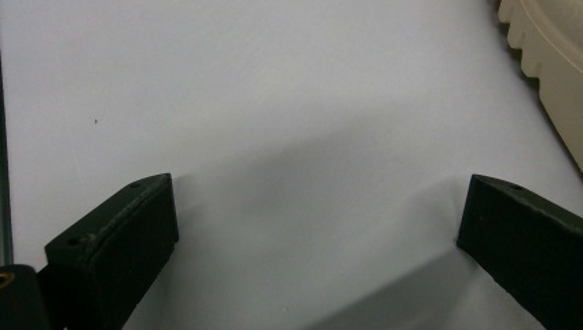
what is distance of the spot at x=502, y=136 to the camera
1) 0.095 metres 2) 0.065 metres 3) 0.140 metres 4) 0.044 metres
3) 0.140 metres
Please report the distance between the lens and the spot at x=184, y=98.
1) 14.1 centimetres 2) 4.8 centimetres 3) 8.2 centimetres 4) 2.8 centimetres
1) 14.1 centimetres
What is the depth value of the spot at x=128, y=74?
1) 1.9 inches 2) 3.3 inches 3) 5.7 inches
3) 5.7 inches
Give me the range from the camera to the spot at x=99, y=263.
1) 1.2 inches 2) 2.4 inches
2) 2.4 inches
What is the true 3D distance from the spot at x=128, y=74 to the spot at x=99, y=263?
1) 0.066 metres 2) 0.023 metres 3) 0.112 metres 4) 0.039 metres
3) 0.112 metres
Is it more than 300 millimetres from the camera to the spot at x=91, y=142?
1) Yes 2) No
2) No
